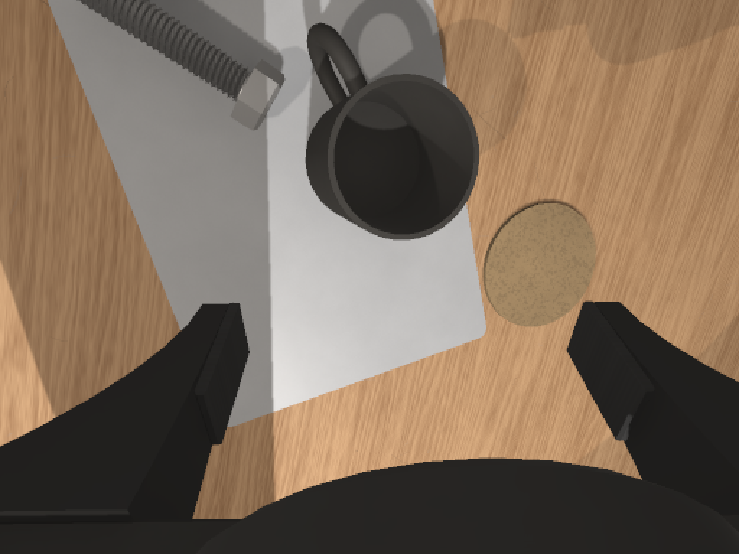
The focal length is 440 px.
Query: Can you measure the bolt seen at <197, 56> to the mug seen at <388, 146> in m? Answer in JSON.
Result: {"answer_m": 0.120}
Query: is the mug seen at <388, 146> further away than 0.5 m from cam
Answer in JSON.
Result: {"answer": false}
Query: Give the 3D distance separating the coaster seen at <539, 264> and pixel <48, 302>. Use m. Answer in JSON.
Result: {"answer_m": 0.330}
